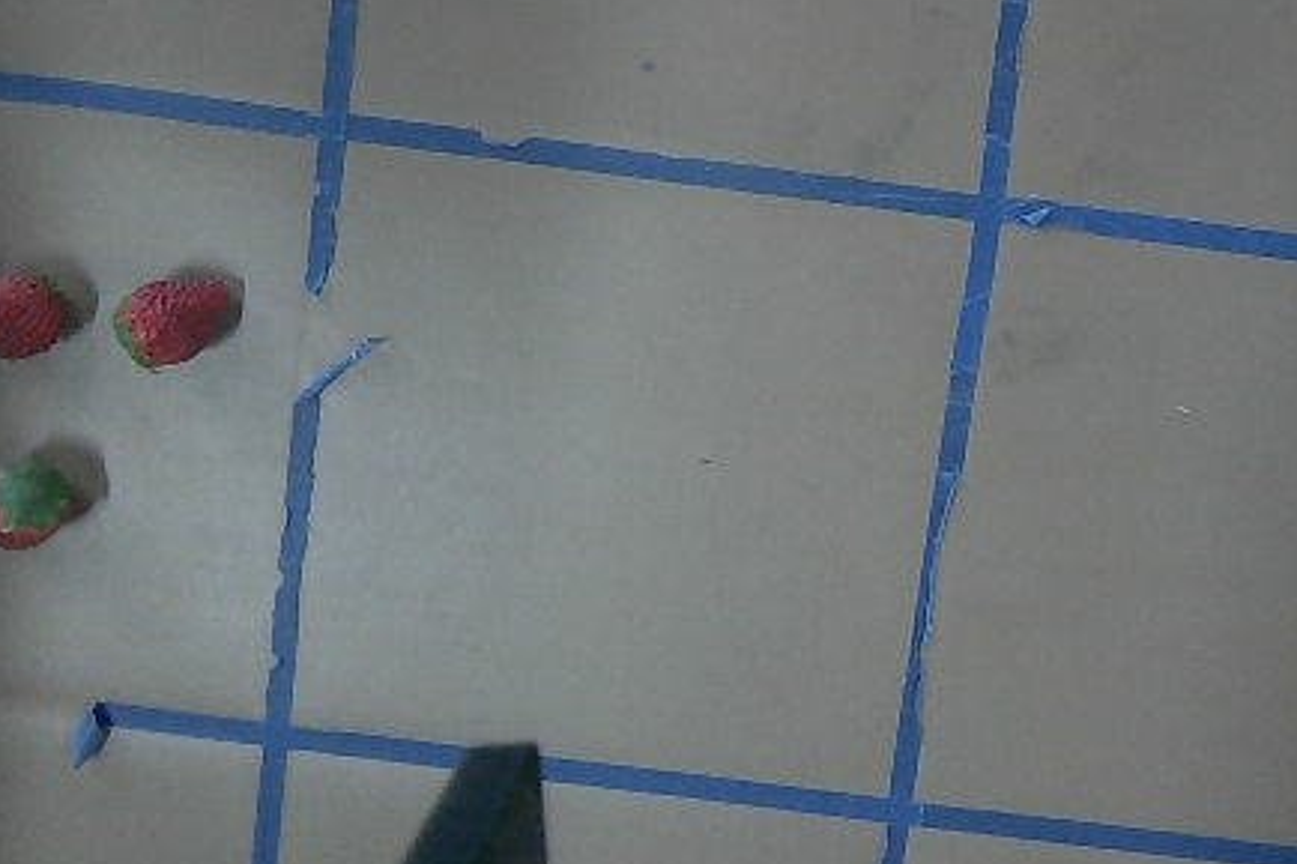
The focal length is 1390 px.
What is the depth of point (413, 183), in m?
0.513
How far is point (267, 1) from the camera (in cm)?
50.5
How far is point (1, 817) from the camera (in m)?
0.540
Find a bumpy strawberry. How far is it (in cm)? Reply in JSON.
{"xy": [168, 321], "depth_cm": 49.1}
